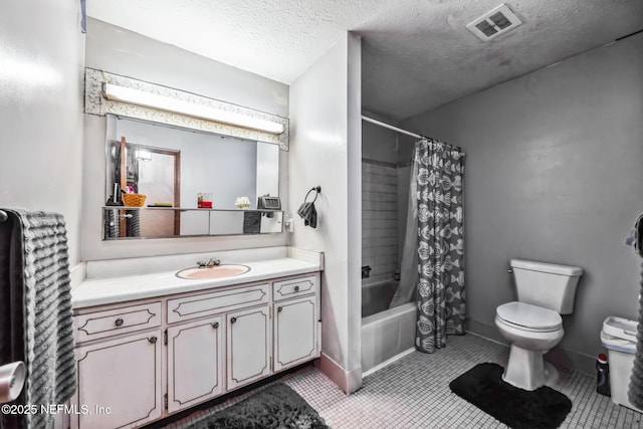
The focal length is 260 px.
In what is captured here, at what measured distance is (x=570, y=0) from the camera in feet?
5.08

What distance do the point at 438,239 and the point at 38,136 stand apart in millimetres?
2680

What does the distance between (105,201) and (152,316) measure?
0.87 m

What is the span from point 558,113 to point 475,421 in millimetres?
2386

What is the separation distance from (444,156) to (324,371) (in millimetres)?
2209

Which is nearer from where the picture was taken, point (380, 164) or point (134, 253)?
point (134, 253)

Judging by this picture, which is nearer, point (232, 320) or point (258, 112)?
point (232, 320)

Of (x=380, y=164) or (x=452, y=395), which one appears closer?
(x=452, y=395)

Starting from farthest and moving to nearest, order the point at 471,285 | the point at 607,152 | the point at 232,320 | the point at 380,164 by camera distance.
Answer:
1. the point at 380,164
2. the point at 471,285
3. the point at 607,152
4. the point at 232,320

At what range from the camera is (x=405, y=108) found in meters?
3.06

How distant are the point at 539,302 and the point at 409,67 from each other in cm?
222

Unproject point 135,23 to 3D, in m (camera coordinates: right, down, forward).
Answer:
(-1.24, -1.27, 1.74)

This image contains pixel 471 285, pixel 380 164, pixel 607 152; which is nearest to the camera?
pixel 607 152

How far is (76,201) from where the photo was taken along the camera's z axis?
5.05 feet

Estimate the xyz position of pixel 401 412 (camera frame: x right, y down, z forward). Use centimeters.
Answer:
(49, 122, 161)

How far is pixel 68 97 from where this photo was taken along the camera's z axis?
137cm

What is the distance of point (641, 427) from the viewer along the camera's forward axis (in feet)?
4.87

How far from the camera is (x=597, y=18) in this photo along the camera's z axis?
1.69 metres

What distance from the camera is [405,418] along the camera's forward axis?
1557 mm

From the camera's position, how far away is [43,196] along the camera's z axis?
109 centimetres

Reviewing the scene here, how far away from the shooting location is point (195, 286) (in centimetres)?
148

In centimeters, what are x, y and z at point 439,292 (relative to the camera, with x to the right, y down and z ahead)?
(109, 72, 241)

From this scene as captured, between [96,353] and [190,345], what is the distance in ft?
1.36
